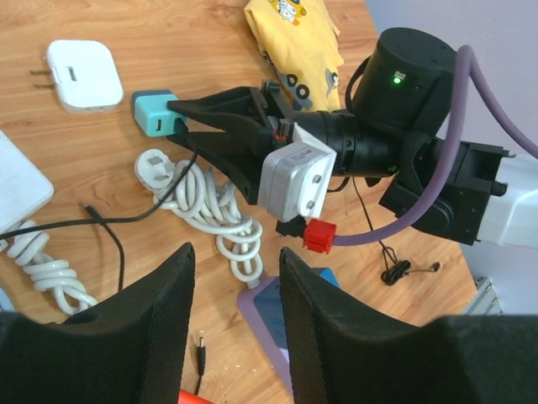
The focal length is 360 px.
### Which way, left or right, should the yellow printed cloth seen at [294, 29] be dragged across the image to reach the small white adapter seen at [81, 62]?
left

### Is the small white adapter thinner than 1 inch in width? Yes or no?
no

